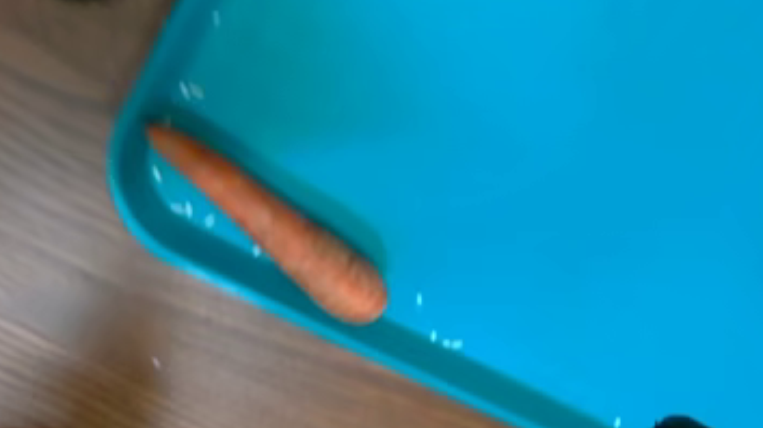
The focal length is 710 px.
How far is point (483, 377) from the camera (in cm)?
34.7
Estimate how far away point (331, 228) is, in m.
0.313
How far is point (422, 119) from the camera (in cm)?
29.8
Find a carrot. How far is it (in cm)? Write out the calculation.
Pixel: (320, 264)
Opposite edges: (163, 125), (379, 314)
Size in the image = sqrt((379 - 163)^2 + (314 - 125)^2) = 287 px
True size ≈ 12.1 cm
Distance from the camera = focal length * true size / size in the image = 710 * 12.1 / 287 = 29.9 cm
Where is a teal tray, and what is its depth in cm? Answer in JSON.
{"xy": [584, 39], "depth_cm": 29.1}
